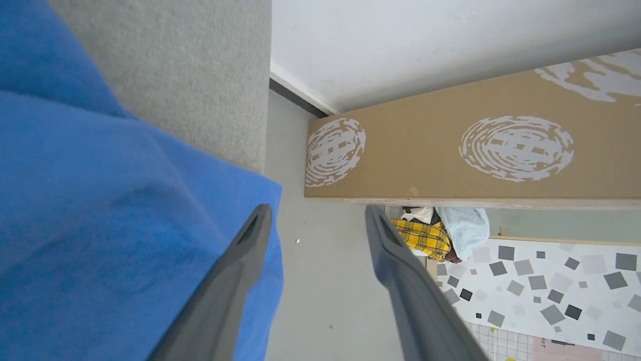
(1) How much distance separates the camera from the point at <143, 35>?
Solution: The point at <143, 35> sits about 5.0 in away.
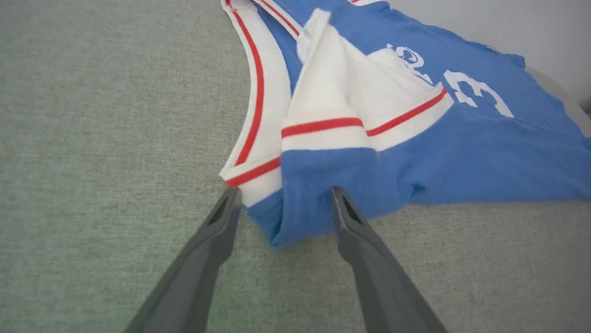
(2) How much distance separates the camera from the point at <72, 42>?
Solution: The point at <72, 42> sits about 5.2 in away.
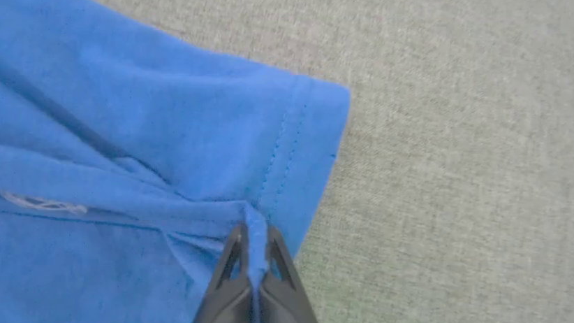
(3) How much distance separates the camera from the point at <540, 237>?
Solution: The point at <540, 237> sits about 5.7 in away.
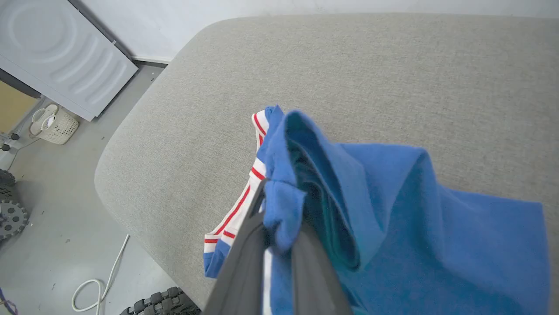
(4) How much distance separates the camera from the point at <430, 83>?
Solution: The point at <430, 83> sits about 9.2 in away.
